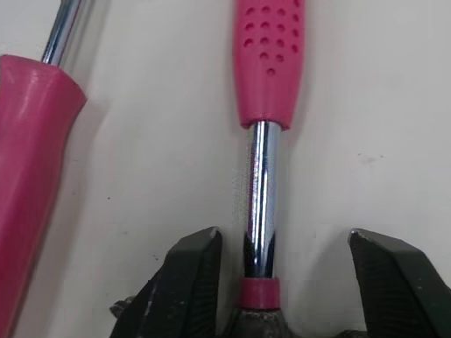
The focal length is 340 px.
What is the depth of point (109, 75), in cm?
10.1
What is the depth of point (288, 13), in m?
0.09
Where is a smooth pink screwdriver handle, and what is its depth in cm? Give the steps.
Position in the image: (269, 47)
Edge pixels: (234, 63), (302, 64)
Size in pixels = sqrt((302 - 234)^2 + (64 - 63)^2) = 68 px
Actual size ≈ 1.8 cm
Distance from the camera = focal length * actual size / size in pixels = 340 * 1.8 / 68 = 9.0 cm
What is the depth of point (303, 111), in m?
0.10
